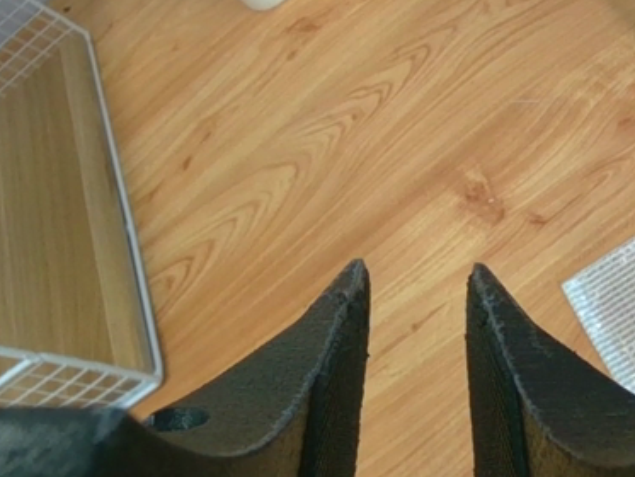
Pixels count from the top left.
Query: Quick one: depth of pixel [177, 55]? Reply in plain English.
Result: Its depth is about 52.5 centimeters.
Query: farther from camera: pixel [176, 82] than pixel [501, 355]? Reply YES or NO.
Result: YES.
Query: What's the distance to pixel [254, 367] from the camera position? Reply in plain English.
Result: 9.6 centimeters or so.
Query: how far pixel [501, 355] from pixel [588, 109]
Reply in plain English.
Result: The distance is about 26.7 centimeters.
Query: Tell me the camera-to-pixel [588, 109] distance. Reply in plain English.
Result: About 32.9 centimeters.
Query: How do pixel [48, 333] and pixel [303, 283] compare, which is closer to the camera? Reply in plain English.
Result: The nearer one is pixel [303, 283].
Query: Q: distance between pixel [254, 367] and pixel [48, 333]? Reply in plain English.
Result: That's roughly 42.1 centimeters.
